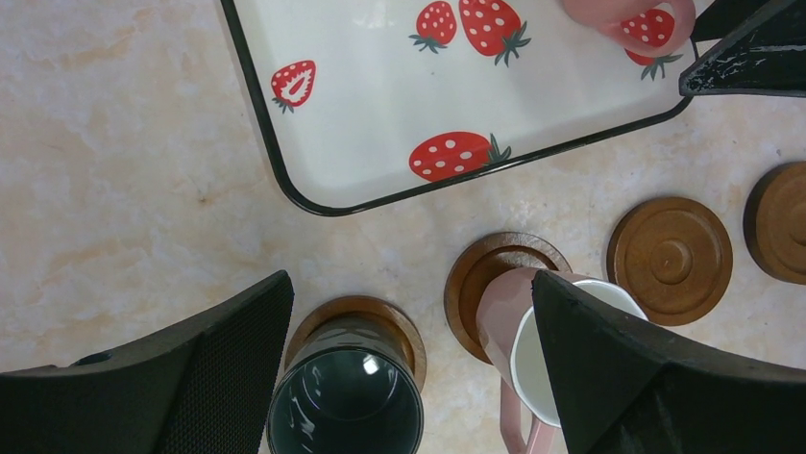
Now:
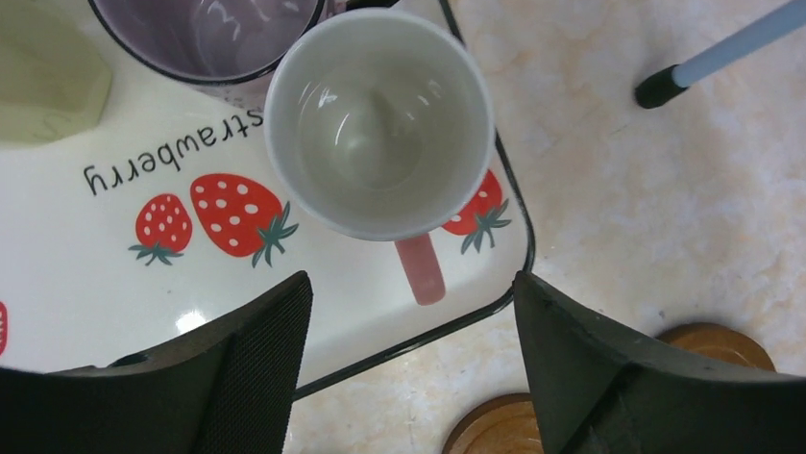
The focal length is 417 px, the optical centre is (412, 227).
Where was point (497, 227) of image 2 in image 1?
[668, 62]
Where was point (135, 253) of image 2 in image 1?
[413, 40]
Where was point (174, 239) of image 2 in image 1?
[442, 34]
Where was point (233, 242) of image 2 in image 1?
[484, 44]
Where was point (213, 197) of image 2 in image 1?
[474, 9]
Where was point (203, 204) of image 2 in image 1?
[466, 13]
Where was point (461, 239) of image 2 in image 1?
[642, 68]
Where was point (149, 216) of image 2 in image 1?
[427, 15]
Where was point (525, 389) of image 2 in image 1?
[679, 195]
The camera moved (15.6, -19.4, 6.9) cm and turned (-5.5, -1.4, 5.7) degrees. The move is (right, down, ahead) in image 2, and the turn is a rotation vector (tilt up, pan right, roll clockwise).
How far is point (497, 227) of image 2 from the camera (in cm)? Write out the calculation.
Same point in image 1: (668, 62)
Lens distortion: small
Without the rotation = (668, 62) rotated by (5.5, 1.4, -5.7) degrees = (674, -17)
Parallax in y = -17 − 227 = -244 px
Pixels from centre = -17 − 227 = -244 px
Depth = (focal length × move down − pixels from centre × move ahead) ÷ parallax = (417 × (-19.4) − (-244) × 6.9) ÷ (-244) = (-8089.8 − (-1683.6)) ÷ (-244) = -6406.2 ÷ (-244) = 26.3 cm
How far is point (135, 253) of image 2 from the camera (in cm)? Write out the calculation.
Same point in image 1: (413, 40)
Lens distortion: small
Without the rotation = (413, 40) rotated by (5.5, 1.4, -5.7) degrees = (402, -10)
Parallax in x = 402 − 135 = 267 px
Pixels from centre = 402 − 412 = -10 px
Depth = (focal length × move right − pixels from centre × move ahead) ÷ parallax = (417 × 15.6 − (-10) × 6.9) ÷ 267 = (6505.2 − (-69)) ÷ 267 = 6574.2 ÷ 267 = 24.6 cm
